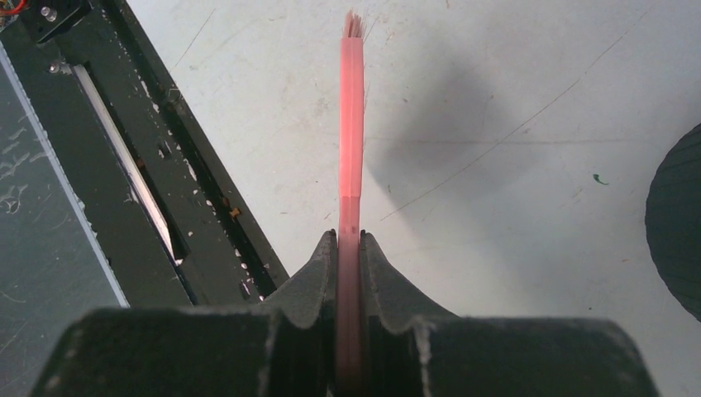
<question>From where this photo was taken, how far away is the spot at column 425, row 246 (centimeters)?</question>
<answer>About 29.2 cm.</answer>
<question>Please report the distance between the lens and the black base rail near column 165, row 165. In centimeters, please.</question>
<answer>About 33.8 cm.</answer>
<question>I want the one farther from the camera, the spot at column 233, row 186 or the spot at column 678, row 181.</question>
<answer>The spot at column 233, row 186.</answer>
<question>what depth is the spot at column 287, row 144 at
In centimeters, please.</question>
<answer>About 31.9 cm.</answer>
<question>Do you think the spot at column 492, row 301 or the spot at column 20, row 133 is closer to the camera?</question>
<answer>The spot at column 492, row 301.</answer>
